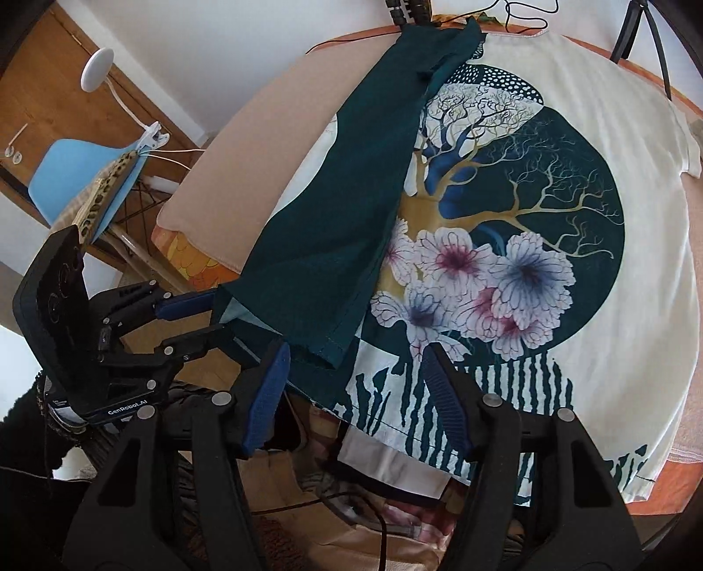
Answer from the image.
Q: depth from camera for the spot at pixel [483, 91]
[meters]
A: 0.204
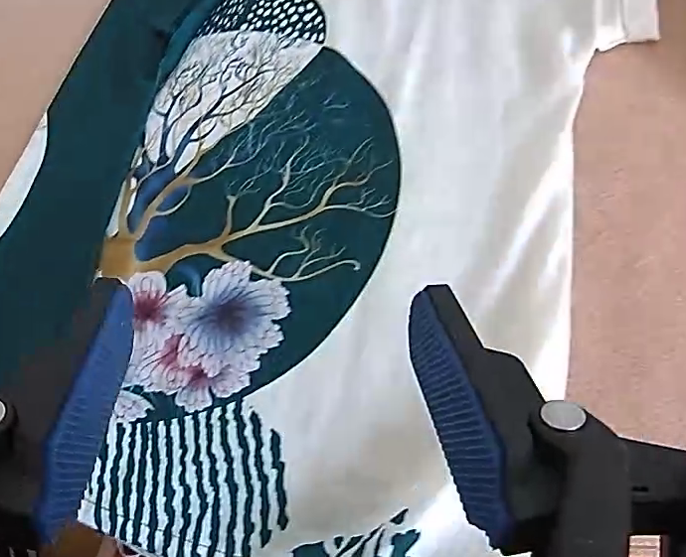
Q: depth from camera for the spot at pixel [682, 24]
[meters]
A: 0.307
